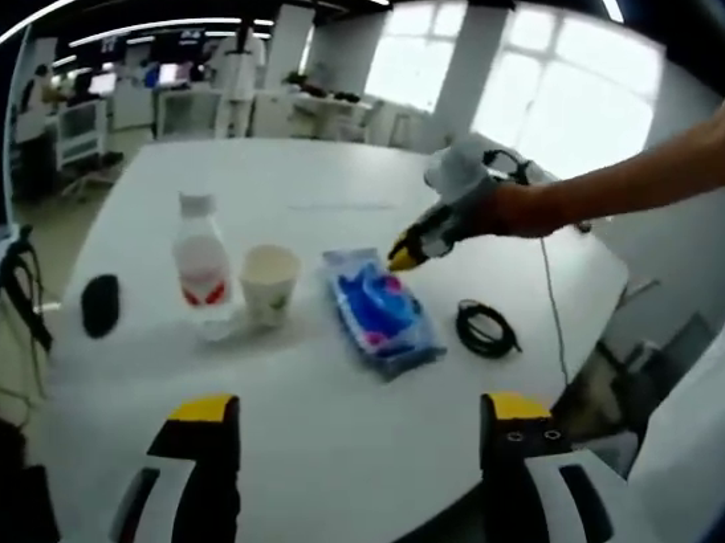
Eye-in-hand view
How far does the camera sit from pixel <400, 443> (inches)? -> 10.0 in.
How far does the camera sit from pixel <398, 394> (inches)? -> 11.9 in.
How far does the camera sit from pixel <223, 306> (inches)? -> 10.4 in.
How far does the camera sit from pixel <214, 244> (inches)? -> 8.9 in.
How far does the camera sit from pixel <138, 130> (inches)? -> 120.4 in.
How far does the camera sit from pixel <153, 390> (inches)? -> 8.5 in.
